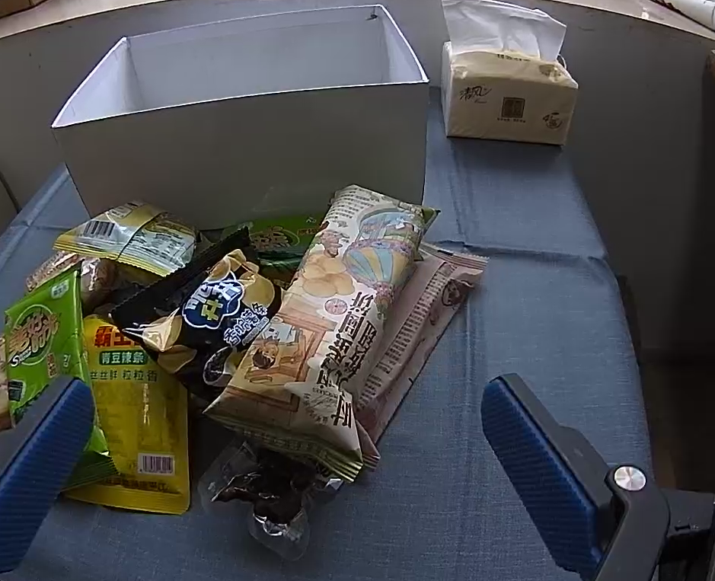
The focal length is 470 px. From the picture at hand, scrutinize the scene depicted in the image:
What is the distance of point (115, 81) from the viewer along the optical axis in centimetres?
39.4

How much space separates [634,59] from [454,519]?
57.3cm

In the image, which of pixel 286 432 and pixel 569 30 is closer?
pixel 286 432

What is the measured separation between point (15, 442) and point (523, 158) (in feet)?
1.55

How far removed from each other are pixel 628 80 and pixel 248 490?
0.63m

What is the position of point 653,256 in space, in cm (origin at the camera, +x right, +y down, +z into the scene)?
(53.9, -4.6, 72.1)

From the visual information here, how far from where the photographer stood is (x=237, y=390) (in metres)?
0.21

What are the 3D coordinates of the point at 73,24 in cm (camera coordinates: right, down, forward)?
(-39.6, -37.9, 49.8)

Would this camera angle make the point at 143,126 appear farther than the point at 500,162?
No

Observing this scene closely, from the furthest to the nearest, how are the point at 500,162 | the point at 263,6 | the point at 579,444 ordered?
the point at 263,6 > the point at 500,162 > the point at 579,444

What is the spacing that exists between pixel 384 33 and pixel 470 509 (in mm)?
436

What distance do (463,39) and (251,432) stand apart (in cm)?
41.6

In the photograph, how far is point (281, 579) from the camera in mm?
212

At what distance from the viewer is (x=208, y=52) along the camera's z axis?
0.44 meters

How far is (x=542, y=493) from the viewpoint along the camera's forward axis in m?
0.09

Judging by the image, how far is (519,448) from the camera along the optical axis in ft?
0.32

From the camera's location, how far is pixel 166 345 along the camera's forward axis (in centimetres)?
24.0

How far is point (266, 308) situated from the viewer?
265mm

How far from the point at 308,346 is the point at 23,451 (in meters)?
0.15

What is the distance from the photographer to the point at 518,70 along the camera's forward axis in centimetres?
41.0

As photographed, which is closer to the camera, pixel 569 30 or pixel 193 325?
pixel 193 325

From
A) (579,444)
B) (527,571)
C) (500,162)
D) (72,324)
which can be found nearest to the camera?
(579,444)

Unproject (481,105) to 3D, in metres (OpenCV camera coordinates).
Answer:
(0.129, -0.179, 0.430)
